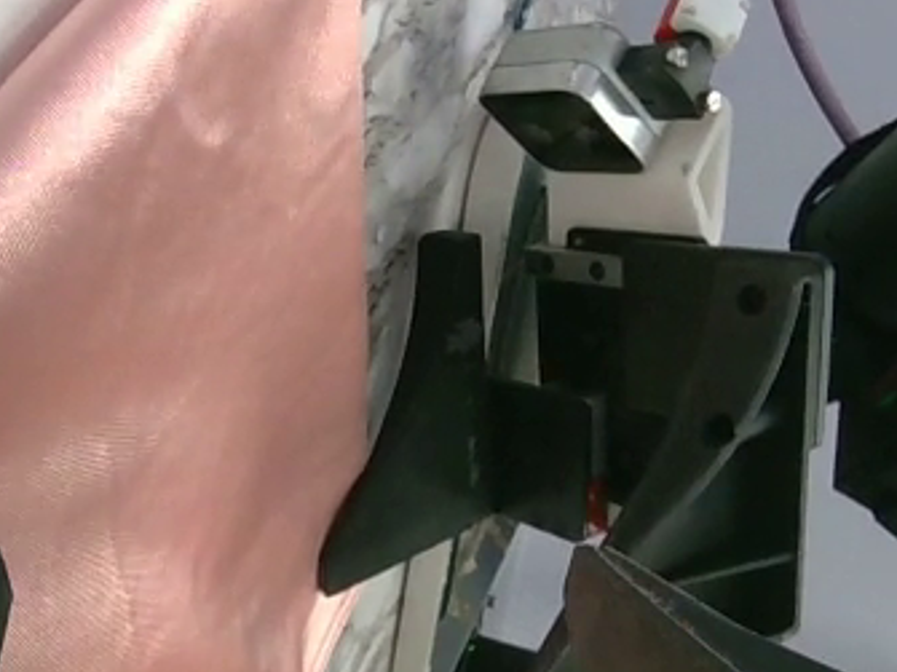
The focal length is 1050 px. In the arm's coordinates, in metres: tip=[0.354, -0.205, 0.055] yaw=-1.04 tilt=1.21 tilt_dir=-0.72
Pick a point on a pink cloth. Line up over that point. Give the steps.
Pink cloth: at (84, 357)
Where the gripper would land: (44, 509)
Error right in the image ≈ 0.012 m
Error up in the image ≈ 0.021 m
Image right, in the arm's axes = (cos(yaw), sin(yaw)) = (cos(-1.04), sin(-1.04)) = (0.506, -0.862)
Image up, in the arm's axes = (-sin(yaw), cos(yaw)) = (0.862, 0.506)
Move = error right · image right + error up · image up = 0.012 · (0.506, -0.862) + 0.021 · (0.862, 0.506) = (0.024, 0.000) m
Target = tip + move = (0.354, -0.205) + (0.024, 0.000) = (0.378, -0.205) m
Distance to move = √(0.024² + 0.000²) = 0.024 m
Lined up before the move (within 0.02 m)? 0.024 ≥ 0.02, so no
